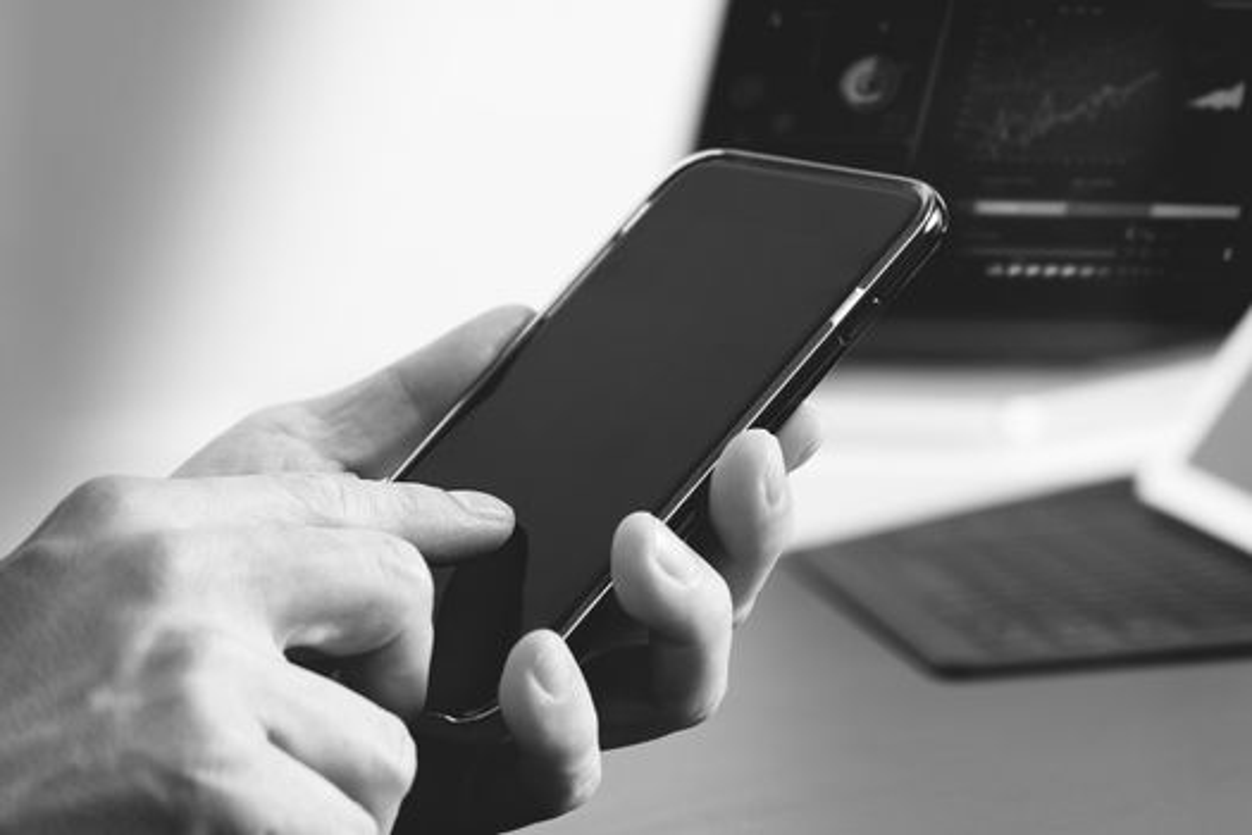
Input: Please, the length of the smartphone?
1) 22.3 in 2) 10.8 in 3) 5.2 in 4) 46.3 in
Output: 3
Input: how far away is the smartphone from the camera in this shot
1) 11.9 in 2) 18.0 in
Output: 2
